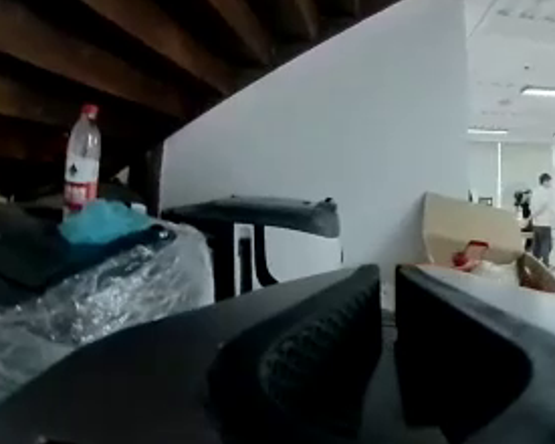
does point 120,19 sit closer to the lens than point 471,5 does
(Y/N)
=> Y
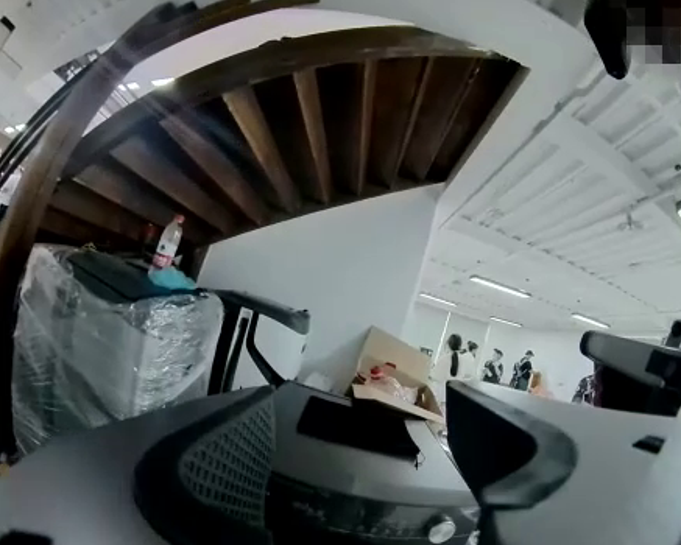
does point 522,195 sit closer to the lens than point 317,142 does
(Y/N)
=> N
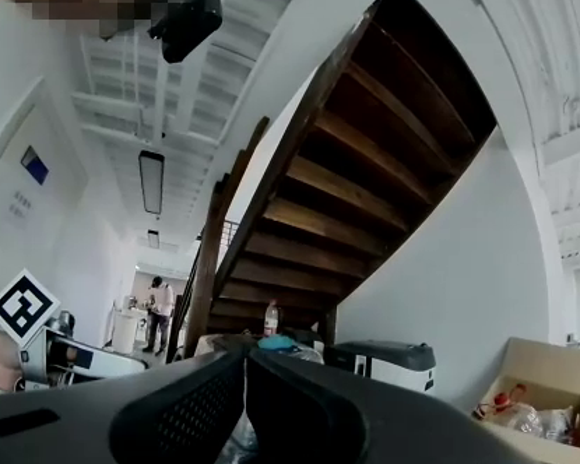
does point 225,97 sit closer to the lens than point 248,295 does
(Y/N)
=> Y
